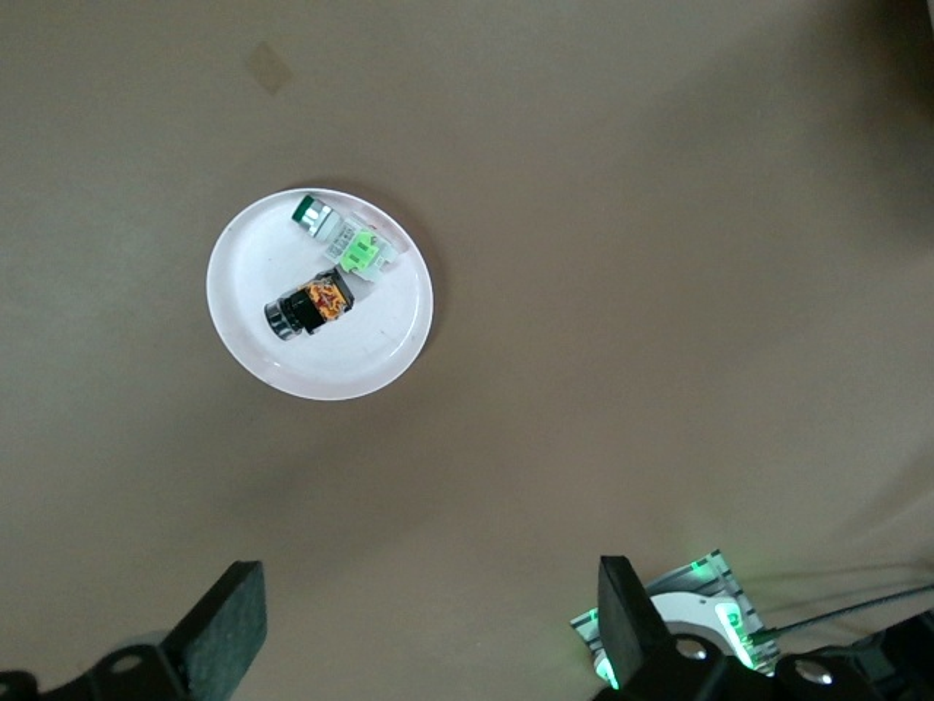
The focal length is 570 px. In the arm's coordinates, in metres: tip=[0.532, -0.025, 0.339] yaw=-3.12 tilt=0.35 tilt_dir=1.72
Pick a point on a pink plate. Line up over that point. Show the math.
Pink plate: at (342, 367)
Going straight down, the gripper lands at: (437, 257)
Gap right in the picture: about -0.091 m
Gap up in the picture: about -0.097 m
Picture right, in the arm's axes = (cos(yaw), sin(yaw)) = (cos(-3.12), sin(-3.12)) = (-1.000, -0.022)
Picture up, in the arm's axes = (-sin(yaw), cos(yaw)) = (0.022, -1.000)
Move = gap right * picture right + gap up * picture up = -0.091 * (-1.000, -0.022) + (-0.097) * (0.022, -1.000) = (0.089, 0.099) m
New position = tip + move = (0.532, -0.025) + (0.089, 0.099) = (0.621, 0.074) m
Length of the move = sqrt(0.089^2 + 0.099^2) = 0.133 m
Lined up before the move (within 0.02 m)? 0.133 >= 0.02, so no
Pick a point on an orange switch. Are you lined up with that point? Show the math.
Orange switch: at (311, 305)
Going straight down, the gripper lands at: (437, 257)
Gap right in the picture: about -0.104 m
Gap up in the picture: about -0.028 m
Picture right, in the arm's axes = (cos(yaw), sin(yaw)) = (cos(-3.12), sin(-3.12)) = (-1.000, -0.022)
Picture up, in the arm's axes = (-sin(yaw), cos(yaw)) = (0.022, -1.000)
Move = gap right * picture right + gap up * picture up = -0.104 * (-1.000, -0.022) + (-0.028) * (0.022, -1.000) = (0.103, 0.030) m
New position = tip + move = (0.532, -0.025) + (0.103, 0.030) = (0.635, 0.005) m
Length of the move = sqrt(0.103^2 + 0.030^2) = 0.107 m
Lined up (within 0.02 m)? 0.107 >= 0.02, so no
